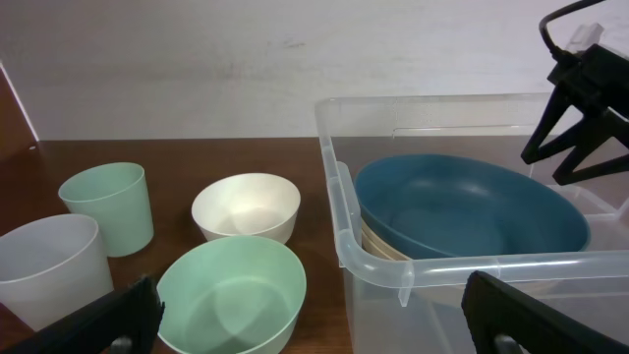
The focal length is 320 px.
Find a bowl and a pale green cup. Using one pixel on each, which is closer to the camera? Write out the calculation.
Bowl: pixel (248, 205), depth ~ 40.3 cm
Pale green cup: pixel (112, 178), depth ~ 35.4 cm
Compare the depths: 35.4 < 40.3
Closer to the camera: pale green cup
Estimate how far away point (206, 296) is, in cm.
29.5
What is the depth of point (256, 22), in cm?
53.4
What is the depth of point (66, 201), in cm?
29.4
